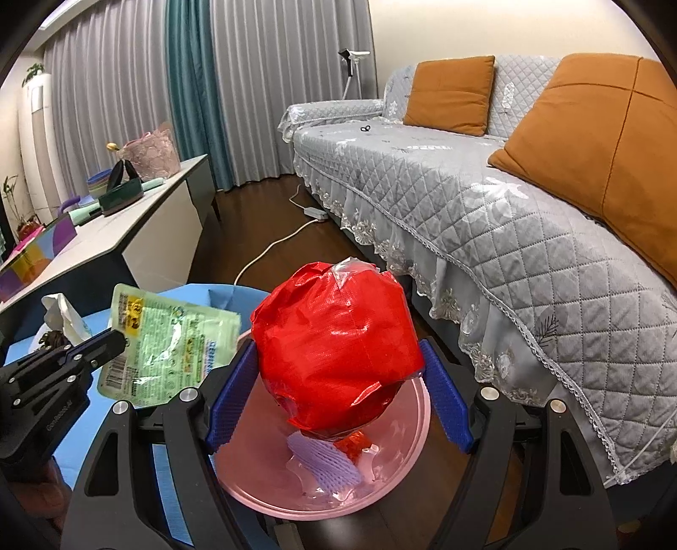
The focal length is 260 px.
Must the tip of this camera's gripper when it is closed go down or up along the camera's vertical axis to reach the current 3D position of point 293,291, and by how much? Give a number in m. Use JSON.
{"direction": "up", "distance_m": 0.031}

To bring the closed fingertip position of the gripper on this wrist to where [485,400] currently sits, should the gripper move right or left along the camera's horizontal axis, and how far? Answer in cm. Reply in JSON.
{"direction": "right", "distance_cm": 4.6}

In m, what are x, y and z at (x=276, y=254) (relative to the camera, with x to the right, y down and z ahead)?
(-0.249, -0.096, 1.021)

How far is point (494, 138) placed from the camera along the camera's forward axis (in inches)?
29.77

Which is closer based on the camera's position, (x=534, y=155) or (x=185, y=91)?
(x=534, y=155)

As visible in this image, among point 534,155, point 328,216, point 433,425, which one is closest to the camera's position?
point 534,155

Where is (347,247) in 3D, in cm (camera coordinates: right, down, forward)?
(3.6, -11.9, 100.3)

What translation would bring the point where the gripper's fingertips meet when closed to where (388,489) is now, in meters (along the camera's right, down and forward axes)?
(0.039, 0.133, 0.025)

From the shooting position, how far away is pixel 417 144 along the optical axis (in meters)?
0.58

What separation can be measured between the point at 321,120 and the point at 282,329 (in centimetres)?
167.1

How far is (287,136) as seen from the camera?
1.43m

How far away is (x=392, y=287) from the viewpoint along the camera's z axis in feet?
0.37

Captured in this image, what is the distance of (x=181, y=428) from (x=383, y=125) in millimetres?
1434

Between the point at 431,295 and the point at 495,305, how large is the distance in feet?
0.54

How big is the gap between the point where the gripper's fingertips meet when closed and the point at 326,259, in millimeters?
836

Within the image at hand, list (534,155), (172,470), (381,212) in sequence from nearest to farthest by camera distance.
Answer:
(172,470) < (534,155) < (381,212)

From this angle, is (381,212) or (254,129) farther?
(254,129)

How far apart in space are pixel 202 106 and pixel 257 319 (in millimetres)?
2183

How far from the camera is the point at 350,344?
9.5cm

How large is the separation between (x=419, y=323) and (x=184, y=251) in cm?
66.6

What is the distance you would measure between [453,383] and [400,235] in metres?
0.49

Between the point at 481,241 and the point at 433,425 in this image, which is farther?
the point at 433,425

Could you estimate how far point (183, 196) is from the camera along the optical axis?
69.5cm

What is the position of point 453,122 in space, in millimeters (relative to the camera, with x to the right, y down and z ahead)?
(485, -652, 872)

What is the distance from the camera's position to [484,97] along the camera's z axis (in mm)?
742

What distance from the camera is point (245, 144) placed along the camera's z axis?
182.5 centimetres

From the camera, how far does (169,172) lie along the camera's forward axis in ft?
2.36
